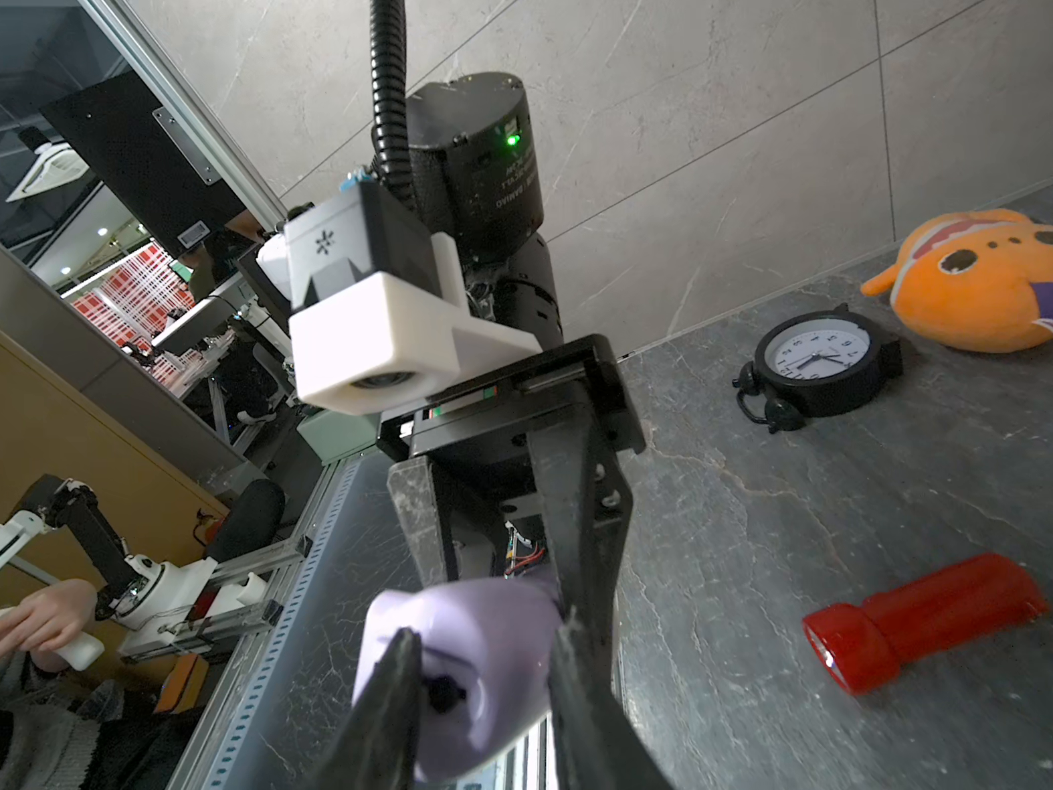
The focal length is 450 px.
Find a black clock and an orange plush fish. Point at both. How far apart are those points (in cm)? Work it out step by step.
Black clock: at (828, 359), depth ≈ 43.6 cm
Orange plush fish: at (997, 280), depth ≈ 34.2 cm
Difference in the image plane ≈ 7.6 cm
Depth difference = 43.6 - 34.2 = 9.4 cm
Straight-line distance = √(difference in the image plane² + depth difference²) = √(7.6² + 9.4²) = 12.1 cm
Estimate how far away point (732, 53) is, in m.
0.509
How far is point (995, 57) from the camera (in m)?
0.480
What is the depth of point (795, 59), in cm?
50.5
